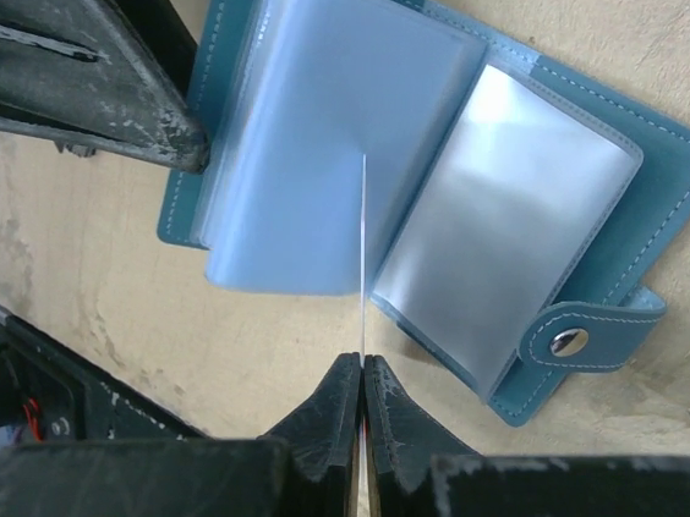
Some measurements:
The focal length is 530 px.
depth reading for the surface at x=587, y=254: 142 mm
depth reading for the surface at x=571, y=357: 125 mm
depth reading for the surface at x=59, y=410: 392 mm
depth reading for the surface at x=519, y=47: 151 mm
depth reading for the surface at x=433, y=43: 146 mm
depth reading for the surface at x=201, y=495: 32 mm
